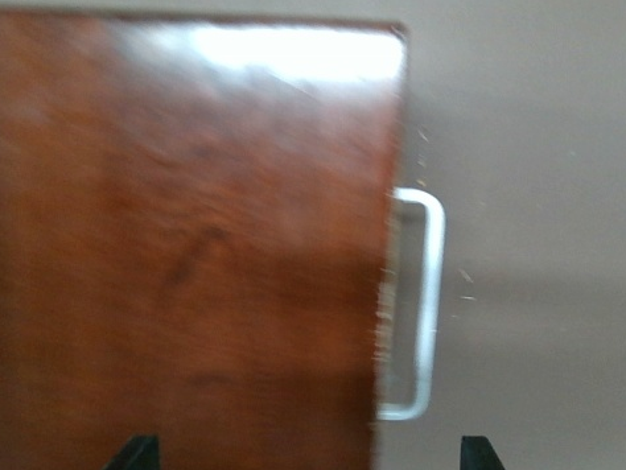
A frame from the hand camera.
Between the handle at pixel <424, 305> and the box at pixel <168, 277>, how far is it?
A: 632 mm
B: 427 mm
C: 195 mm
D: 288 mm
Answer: D
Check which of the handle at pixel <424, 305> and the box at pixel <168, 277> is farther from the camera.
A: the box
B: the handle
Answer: B
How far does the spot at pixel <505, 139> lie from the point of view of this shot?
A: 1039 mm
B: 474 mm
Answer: B
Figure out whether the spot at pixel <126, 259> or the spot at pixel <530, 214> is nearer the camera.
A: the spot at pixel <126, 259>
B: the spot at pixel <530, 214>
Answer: A
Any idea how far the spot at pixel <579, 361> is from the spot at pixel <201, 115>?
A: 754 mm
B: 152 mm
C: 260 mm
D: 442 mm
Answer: D
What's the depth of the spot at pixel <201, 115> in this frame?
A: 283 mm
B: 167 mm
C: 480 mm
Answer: A
